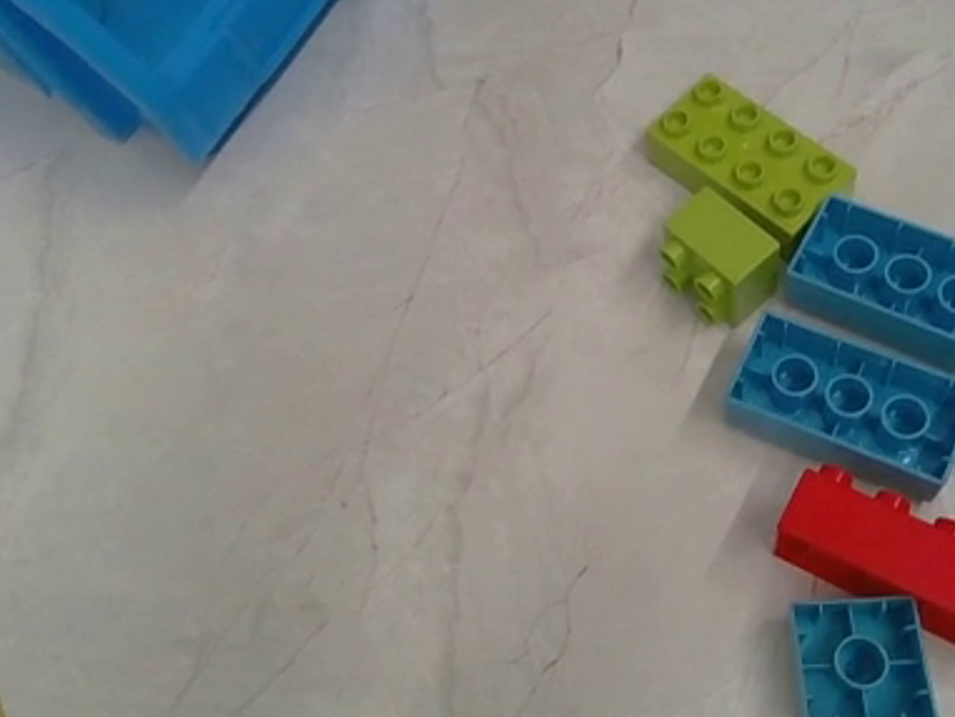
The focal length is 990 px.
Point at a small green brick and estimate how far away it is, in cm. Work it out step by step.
Location: (715, 139)
Edges: (669, 111), (817, 207)
Apparent size = √((817 - 669)² + (207 - 111)²) = 176 px
True size ≈ 6.1 cm
Distance = focal length × true size / apparent size = 990 × 6.1 / 176 = 34.3 cm
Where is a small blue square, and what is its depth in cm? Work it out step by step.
Location: (861, 650)
Edges: (797, 666), (922, 659)
Apparent size = √((922 - 797)² + (666 - 659)²) = 125 px
True size ≈ 3.2 cm
Distance = focal length × true size / apparent size = 990 × 3.2 / 125 = 25.3 cm
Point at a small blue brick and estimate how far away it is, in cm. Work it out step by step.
Location: (916, 289)
Edges: (884, 342), (929, 230)
Apparent size = √((929 - 884)² + (342 - 230)²) = 121 px
True size ≈ 3.6 cm
Distance = focal length × true size / apparent size = 990 × 3.6 / 121 = 29.5 cm
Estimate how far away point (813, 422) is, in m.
0.29
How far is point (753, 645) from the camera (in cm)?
27.9
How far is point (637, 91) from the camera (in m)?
0.37
